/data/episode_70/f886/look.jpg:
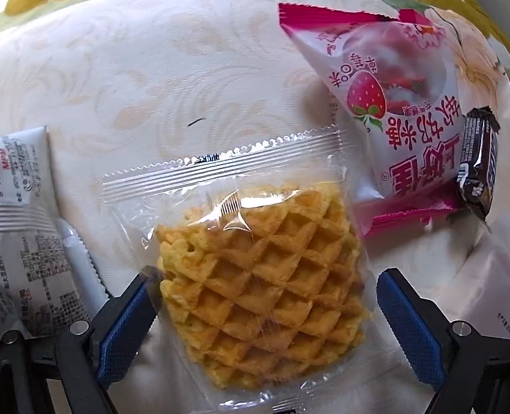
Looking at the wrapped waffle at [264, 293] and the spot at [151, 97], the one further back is the spot at [151, 97].
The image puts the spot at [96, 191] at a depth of 115 millimetres.
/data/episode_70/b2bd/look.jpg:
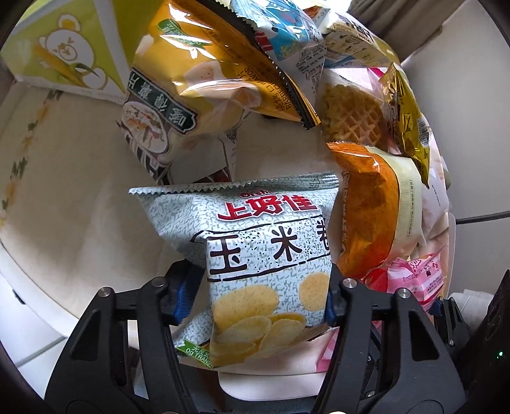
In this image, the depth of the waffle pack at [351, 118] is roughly 148 millimetres.
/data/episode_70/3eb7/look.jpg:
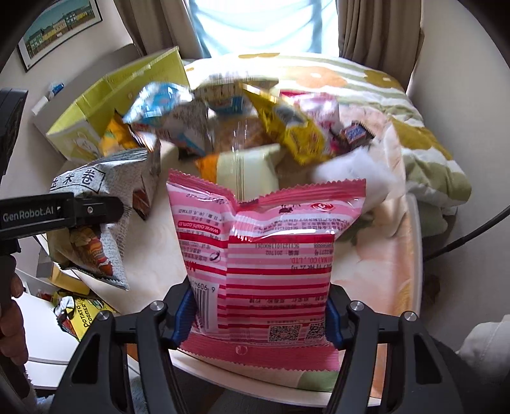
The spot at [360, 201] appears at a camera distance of 91 millimetres.
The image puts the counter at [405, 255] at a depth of 137 millimetres.
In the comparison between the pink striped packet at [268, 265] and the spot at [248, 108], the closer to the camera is the pink striped packet at [268, 265].
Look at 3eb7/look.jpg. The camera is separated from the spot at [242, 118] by 243 millimetres.
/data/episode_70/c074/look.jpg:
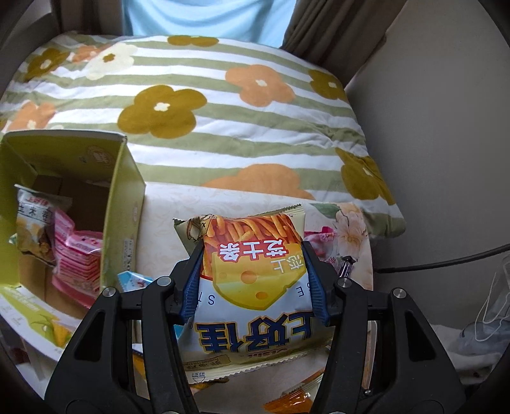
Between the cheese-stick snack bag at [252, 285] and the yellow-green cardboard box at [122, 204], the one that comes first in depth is the cheese-stick snack bag.
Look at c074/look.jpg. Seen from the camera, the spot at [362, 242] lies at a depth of 339 millimetres.
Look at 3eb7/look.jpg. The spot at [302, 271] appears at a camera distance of 76 millimetres.
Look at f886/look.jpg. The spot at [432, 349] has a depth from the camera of 61 millimetres.
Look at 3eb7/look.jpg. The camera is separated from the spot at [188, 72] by 876 millimetres.
